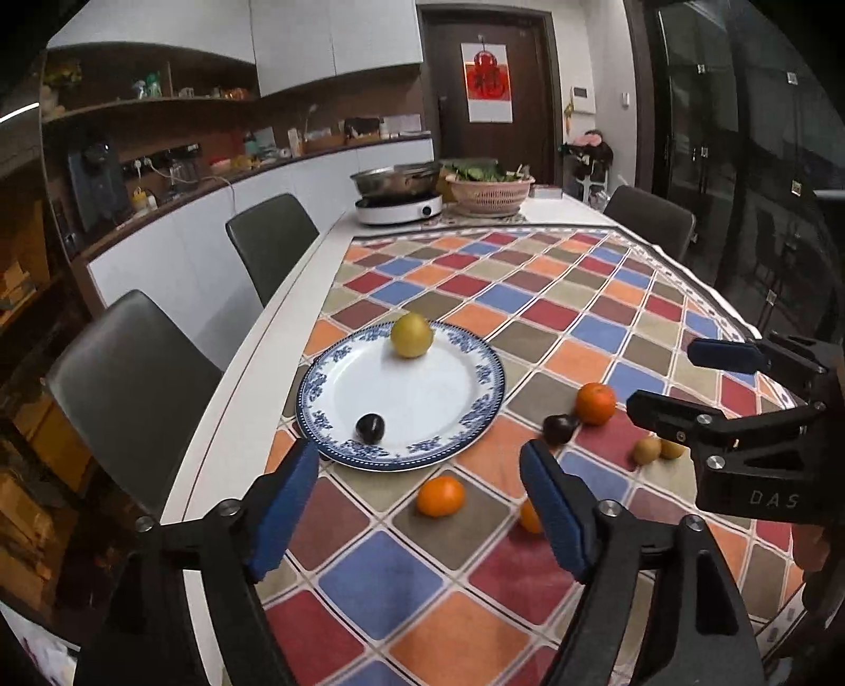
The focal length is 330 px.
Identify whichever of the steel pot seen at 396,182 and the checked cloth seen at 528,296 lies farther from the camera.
the steel pot

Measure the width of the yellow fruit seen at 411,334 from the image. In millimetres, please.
~50 mm

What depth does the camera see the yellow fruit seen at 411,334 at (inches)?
~13.9 in

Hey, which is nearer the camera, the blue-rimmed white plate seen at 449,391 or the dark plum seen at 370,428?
the dark plum

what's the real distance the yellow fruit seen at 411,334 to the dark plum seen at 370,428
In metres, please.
~0.121 m

